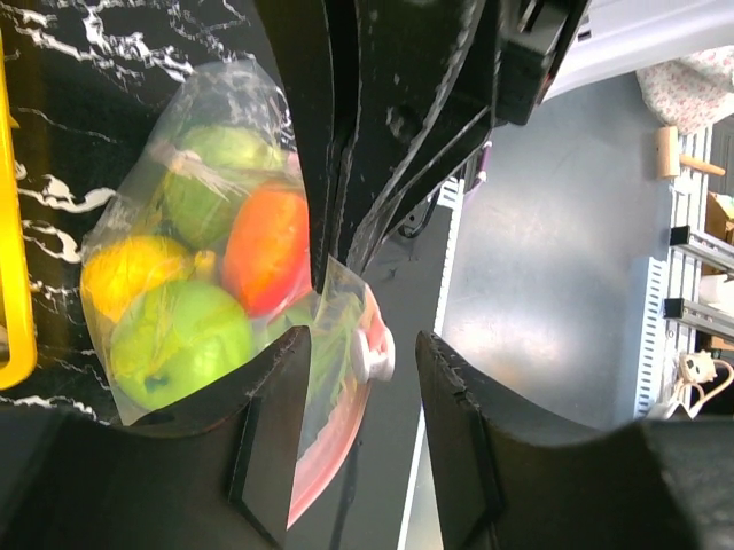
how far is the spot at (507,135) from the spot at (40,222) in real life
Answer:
~19.2 in
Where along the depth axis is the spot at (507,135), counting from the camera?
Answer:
~21.4 in
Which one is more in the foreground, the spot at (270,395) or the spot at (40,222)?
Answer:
The spot at (270,395)
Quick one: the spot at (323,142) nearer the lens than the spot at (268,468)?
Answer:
No
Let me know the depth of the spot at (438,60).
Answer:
~3.0 in
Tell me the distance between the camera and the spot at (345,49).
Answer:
~3.6 in
